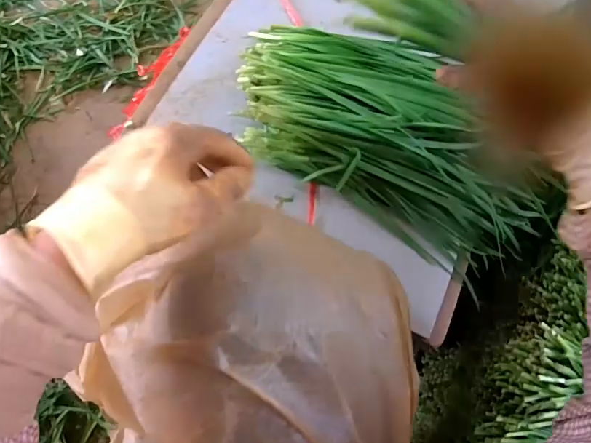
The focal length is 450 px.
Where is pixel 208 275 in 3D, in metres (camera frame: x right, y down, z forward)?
(-0.053, 0.033, 0.268)

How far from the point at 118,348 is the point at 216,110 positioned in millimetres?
270

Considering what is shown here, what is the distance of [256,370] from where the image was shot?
0.258 meters

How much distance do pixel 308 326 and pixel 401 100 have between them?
259 millimetres

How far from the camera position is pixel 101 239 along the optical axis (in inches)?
7.59

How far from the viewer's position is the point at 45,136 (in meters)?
0.747

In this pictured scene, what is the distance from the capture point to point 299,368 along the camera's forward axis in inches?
10.51

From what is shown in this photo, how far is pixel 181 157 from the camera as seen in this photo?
9.46 inches

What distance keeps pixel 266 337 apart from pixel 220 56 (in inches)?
13.48

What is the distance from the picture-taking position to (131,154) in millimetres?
227

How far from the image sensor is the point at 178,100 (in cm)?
45.2

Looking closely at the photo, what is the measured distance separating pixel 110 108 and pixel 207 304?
0.651 meters

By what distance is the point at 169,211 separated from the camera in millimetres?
225

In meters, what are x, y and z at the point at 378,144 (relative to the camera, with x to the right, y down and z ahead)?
(0.078, -0.071, 0.408)

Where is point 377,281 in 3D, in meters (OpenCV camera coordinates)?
(0.061, 0.043, 0.322)

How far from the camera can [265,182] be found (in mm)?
430
